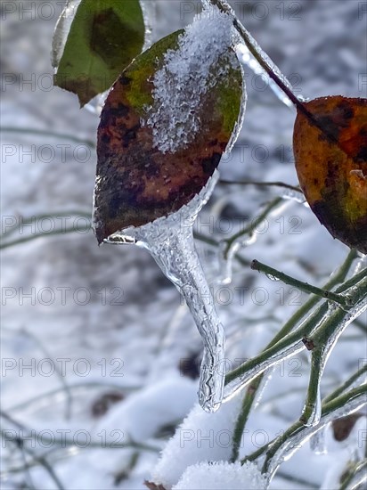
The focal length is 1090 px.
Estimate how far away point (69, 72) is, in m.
0.210
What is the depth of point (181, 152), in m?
0.179
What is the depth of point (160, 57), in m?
0.181
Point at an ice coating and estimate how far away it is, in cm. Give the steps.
Pixel: (190, 284)
Endpoints: (168, 216), (218, 407)
Span in pixels = √((218 - 168)² + (407 - 216)²) = 197 px
True span ≈ 3.5 cm
Distance from the camera = focal length · true span / span in pixels = 1090 · 3.5 / 197 = 19.4 cm
